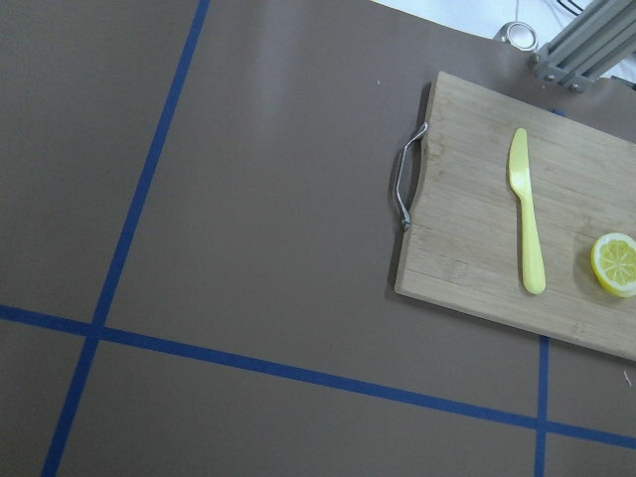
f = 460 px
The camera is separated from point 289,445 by 37.2cm.
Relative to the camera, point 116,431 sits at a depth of 34.8cm.
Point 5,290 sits 35.5cm from the camera.
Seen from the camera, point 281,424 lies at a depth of 37.5cm.
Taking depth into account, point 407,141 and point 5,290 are 37.5cm apart.
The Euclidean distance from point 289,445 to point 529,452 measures 21.9cm.
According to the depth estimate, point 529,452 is 41.5cm from the camera.
